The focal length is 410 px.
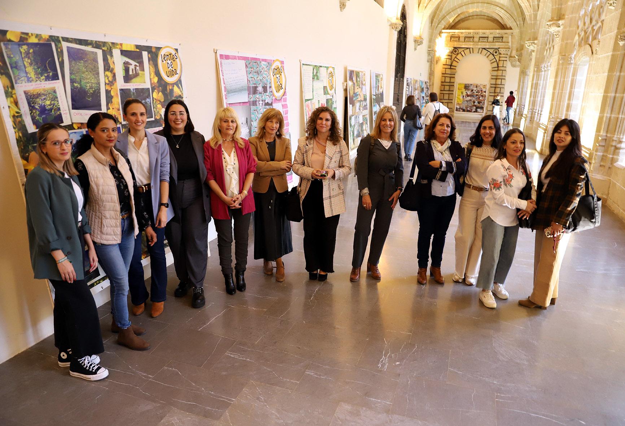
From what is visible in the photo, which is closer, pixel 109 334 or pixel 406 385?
pixel 406 385

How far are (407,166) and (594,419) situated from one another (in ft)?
27.0

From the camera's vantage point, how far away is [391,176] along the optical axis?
12.8 feet

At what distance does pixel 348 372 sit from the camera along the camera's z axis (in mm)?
2949

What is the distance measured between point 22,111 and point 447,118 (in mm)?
3370

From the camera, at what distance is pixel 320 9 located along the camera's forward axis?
25.5ft

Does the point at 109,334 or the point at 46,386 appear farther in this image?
the point at 109,334

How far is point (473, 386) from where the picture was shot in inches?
111

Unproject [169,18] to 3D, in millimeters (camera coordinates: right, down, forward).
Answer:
(-1459, -1983, 4184)

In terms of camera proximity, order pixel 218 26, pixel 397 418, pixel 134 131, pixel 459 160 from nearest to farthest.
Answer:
pixel 397 418, pixel 134 131, pixel 459 160, pixel 218 26

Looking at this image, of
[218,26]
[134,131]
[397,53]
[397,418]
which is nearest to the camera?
[397,418]

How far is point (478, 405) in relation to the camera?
265 cm

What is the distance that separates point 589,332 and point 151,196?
3.79 meters

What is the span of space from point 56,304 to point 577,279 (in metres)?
4.85

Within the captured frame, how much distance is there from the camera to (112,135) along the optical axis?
2818 mm

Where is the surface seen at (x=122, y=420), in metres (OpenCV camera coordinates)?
(-1.15, 1.26, 2.49)

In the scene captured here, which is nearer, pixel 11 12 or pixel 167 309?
pixel 11 12

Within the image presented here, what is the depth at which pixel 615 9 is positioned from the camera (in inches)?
295

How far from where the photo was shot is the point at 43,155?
2420 millimetres

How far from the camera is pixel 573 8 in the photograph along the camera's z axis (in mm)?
11359

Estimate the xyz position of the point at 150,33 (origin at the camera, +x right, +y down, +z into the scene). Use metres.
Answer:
(-1.57, -1.74, 3.98)

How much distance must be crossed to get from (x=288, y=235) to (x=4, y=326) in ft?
8.29

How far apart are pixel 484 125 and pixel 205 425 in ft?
10.7
